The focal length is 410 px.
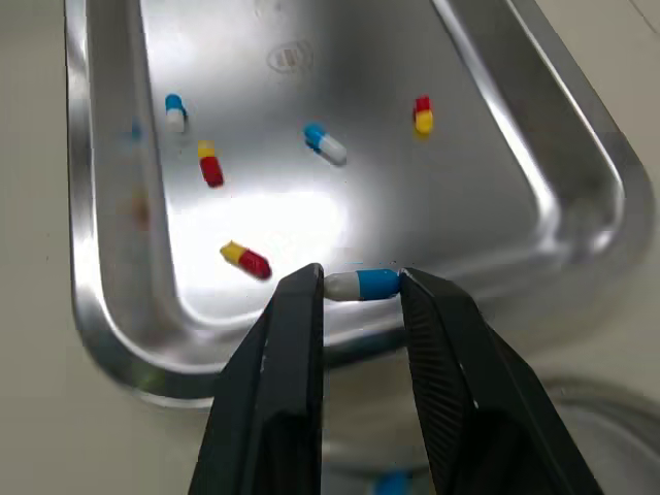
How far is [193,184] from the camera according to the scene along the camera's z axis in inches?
7.13

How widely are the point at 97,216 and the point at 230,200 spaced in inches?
2.09

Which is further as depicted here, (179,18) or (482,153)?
(179,18)

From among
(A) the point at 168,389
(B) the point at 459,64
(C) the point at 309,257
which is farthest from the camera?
(B) the point at 459,64

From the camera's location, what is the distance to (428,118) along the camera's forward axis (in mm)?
190

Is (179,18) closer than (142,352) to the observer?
No

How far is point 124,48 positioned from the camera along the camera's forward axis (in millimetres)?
204

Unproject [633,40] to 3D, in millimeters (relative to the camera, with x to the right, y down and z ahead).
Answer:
(166, -113, 213)

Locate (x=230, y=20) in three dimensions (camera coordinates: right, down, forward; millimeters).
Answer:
(-55, -129, 223)

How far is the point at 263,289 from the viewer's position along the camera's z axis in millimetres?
162

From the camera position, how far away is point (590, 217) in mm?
163

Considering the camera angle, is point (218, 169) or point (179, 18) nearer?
point (218, 169)

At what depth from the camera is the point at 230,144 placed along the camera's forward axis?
0.625 feet

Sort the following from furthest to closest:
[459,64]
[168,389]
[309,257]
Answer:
[459,64] > [309,257] > [168,389]

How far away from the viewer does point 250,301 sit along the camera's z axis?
6.31 inches

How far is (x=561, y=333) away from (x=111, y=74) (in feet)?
0.721

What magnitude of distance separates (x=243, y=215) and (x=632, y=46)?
0.224 metres

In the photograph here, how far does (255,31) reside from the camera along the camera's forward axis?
0.723 ft

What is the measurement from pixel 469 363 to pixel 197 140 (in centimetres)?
16.8

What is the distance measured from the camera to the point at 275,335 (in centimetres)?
6.9

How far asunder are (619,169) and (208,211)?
0.548 feet

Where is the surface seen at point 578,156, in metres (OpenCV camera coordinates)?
(0.105, -0.039, 0.165)

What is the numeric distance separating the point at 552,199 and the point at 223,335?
0.152m
